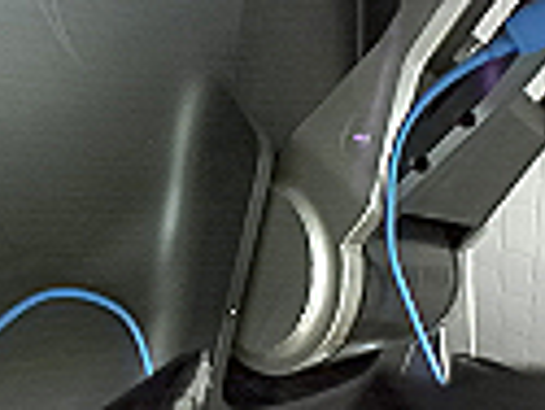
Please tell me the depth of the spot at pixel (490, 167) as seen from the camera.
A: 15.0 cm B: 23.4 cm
B
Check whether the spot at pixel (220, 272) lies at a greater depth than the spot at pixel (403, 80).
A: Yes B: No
A
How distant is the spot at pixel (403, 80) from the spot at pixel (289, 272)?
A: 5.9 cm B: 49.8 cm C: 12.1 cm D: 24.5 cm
C
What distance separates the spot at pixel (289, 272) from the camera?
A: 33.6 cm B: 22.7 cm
B
